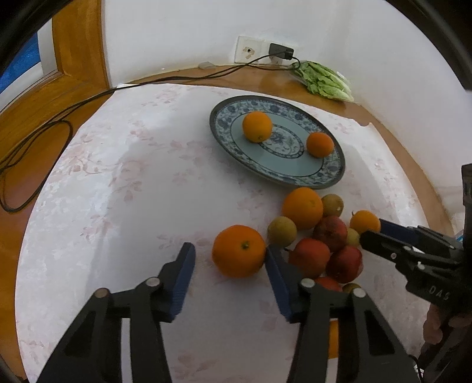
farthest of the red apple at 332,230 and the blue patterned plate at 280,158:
the blue patterned plate
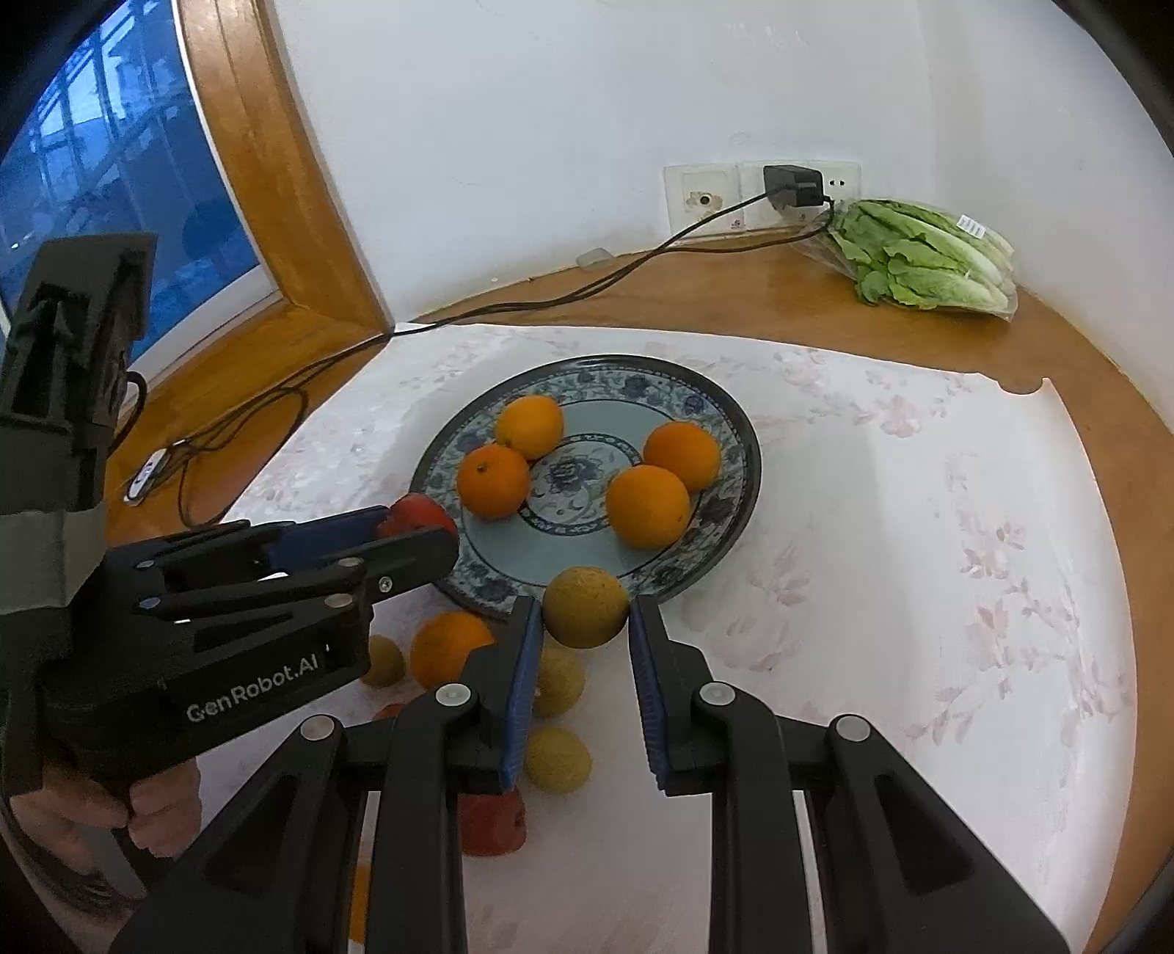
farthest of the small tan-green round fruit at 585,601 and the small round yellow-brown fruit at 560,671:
the small round yellow-brown fruit
